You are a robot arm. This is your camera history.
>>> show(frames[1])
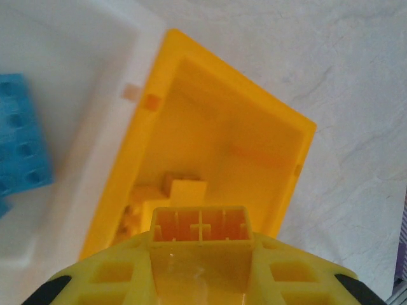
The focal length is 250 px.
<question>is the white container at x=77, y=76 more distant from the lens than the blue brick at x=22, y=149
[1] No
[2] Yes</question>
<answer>[2]</answer>
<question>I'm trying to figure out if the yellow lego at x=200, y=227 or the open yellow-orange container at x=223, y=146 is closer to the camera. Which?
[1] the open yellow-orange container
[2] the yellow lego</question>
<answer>[2]</answer>
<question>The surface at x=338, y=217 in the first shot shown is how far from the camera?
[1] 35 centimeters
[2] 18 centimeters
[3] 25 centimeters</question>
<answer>[1]</answer>
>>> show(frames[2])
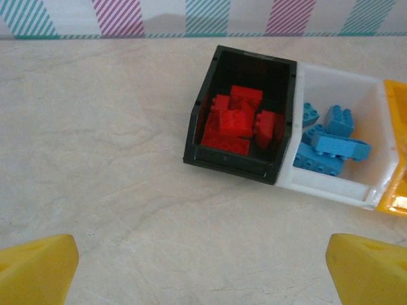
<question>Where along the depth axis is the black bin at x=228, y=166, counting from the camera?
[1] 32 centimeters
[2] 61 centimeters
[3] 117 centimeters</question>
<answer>[1]</answer>
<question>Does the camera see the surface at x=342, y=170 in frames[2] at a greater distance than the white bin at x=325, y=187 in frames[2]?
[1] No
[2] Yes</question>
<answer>[2]</answer>
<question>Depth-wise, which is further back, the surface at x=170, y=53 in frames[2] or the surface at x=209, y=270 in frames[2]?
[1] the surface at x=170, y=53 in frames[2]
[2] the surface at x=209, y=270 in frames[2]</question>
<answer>[1]</answer>
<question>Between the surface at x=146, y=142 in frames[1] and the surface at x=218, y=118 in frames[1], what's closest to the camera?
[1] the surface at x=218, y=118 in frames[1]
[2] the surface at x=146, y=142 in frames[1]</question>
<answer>[2]</answer>
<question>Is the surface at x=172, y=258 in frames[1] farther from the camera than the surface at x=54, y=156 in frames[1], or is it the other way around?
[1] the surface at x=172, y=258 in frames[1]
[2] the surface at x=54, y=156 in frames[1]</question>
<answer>[2]</answer>
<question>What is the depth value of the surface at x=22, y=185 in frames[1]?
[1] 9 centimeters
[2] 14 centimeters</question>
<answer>[2]</answer>
